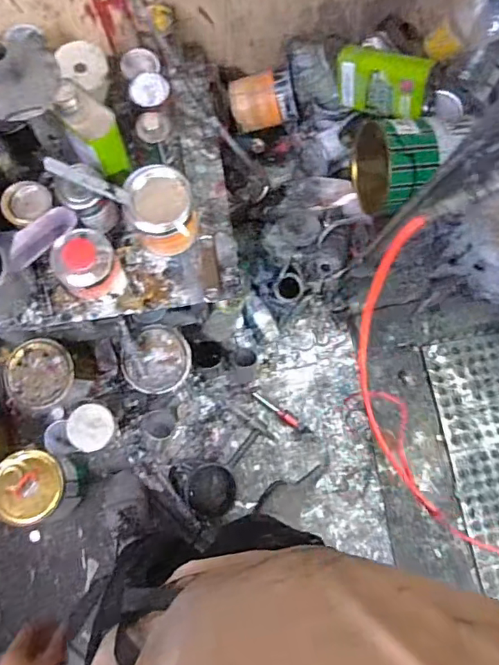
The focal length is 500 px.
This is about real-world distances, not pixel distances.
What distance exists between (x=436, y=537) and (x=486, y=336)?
1.883 feet

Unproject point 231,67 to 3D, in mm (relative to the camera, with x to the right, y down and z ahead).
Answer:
(-37, -548, 1040)

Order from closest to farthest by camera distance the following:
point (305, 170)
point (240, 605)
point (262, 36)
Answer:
point (240, 605) → point (262, 36) → point (305, 170)

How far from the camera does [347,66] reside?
934 millimetres

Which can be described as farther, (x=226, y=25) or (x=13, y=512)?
(x=13, y=512)

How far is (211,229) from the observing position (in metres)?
0.909

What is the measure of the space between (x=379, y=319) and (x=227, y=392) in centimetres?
47.5

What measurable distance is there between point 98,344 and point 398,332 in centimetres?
83.6

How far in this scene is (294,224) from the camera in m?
1.173

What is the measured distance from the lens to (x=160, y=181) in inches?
30.34

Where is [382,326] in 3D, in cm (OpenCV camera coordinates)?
(37.6, -1.7, 142.7)

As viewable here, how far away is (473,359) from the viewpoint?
1.449m

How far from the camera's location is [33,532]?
1.304 meters

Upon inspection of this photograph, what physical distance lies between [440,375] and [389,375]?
5.71 inches

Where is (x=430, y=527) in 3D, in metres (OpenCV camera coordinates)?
(0.486, 0.524, 1.353)

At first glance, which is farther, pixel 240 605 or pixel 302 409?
pixel 302 409

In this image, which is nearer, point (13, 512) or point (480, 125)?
point (480, 125)

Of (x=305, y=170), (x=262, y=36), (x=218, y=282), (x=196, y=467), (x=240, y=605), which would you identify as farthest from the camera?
(x=196, y=467)

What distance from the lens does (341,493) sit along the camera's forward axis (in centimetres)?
137.5

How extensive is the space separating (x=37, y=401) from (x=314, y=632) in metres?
1.026

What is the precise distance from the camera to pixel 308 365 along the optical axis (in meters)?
1.435

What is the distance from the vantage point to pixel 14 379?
47.08 inches

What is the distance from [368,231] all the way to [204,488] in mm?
756
